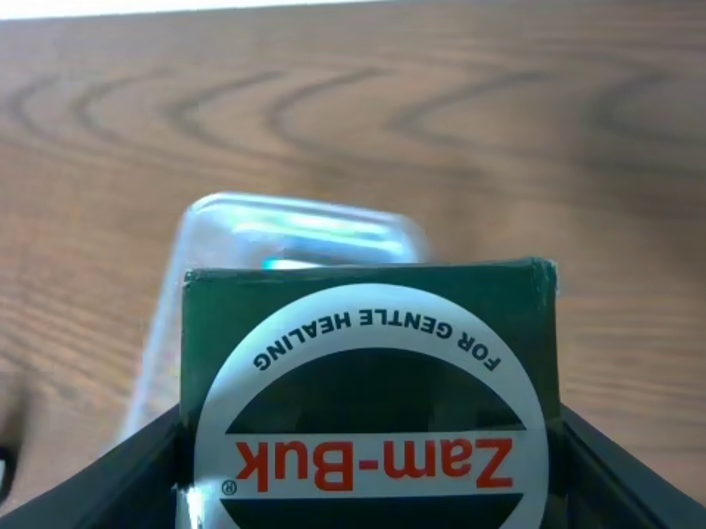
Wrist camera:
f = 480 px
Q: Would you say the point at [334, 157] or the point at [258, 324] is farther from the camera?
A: point at [334, 157]
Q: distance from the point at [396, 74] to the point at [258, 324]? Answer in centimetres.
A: 31.6
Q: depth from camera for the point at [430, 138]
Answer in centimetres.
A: 33.4
